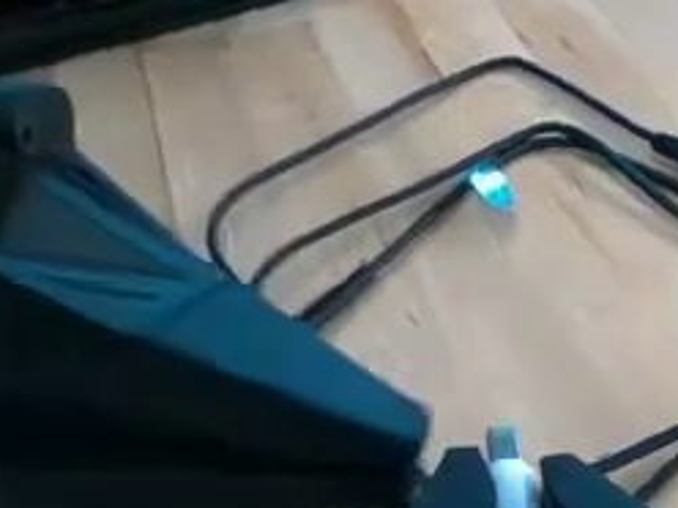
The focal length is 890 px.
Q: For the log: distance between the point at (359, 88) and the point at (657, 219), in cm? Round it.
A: Around 15 centimeters.
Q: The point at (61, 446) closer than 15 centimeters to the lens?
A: Yes.
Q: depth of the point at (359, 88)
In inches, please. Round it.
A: Around 16 inches.
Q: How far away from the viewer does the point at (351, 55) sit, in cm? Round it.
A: Around 44 centimeters.
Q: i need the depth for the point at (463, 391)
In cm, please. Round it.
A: Around 29 centimeters.
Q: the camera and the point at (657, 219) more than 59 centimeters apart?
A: No.
